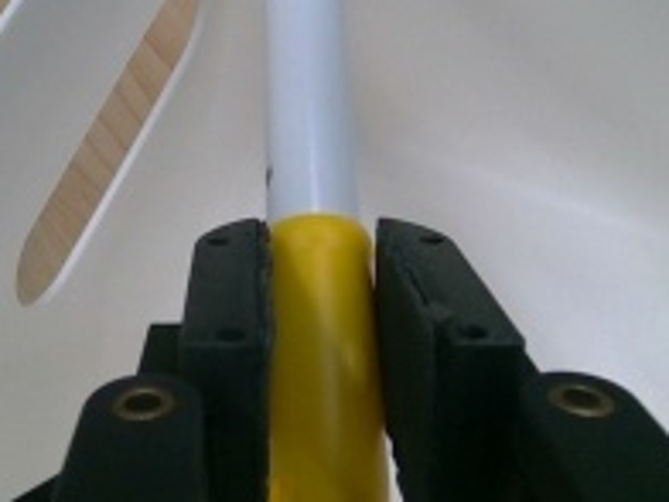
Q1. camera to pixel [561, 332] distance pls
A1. Approximately 25.2 cm

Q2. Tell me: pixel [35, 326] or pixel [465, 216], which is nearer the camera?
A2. Pixel [35, 326]

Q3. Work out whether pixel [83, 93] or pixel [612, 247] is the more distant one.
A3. Pixel [612, 247]

